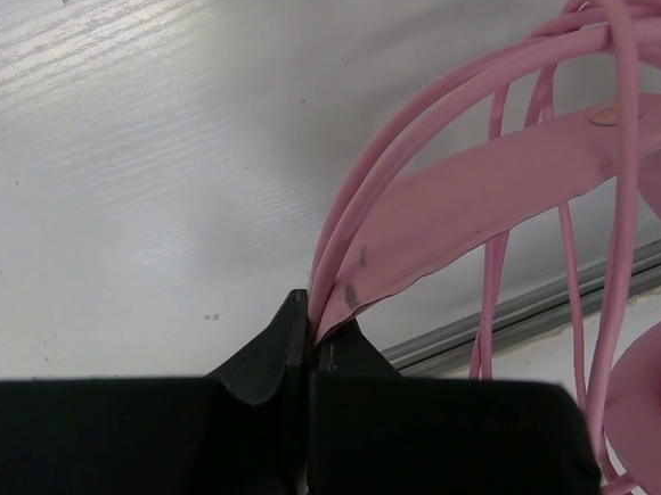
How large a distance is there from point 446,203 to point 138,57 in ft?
0.56

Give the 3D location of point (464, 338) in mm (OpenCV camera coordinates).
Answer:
(101, 69, 335)

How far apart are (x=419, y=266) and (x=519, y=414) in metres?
0.07

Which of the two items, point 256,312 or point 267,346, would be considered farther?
point 256,312

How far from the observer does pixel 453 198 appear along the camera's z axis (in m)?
0.11

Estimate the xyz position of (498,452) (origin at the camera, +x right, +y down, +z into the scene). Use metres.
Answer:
(0.012, 0.014, 0.030)

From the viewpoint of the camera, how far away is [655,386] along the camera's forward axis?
172mm

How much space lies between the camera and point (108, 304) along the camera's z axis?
0.27 m

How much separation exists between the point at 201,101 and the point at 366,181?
145 millimetres

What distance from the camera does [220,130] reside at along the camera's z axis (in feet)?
0.75

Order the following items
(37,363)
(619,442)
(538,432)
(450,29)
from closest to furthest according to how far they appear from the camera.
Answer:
(538,432), (619,442), (450,29), (37,363)

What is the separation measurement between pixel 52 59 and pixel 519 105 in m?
0.24

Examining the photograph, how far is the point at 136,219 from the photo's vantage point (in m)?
0.24

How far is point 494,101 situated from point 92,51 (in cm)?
19.8

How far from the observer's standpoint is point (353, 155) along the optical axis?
24.8 cm

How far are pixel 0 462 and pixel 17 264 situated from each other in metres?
0.26

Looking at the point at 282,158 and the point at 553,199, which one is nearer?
the point at 553,199

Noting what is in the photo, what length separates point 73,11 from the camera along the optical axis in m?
0.19

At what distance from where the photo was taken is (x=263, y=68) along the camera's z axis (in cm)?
21.8

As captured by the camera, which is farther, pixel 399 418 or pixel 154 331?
pixel 154 331

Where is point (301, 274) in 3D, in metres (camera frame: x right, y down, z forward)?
(-0.018, 0.017, 0.280)

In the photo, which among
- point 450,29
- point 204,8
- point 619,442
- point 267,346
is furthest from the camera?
point 450,29

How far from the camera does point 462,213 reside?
105mm
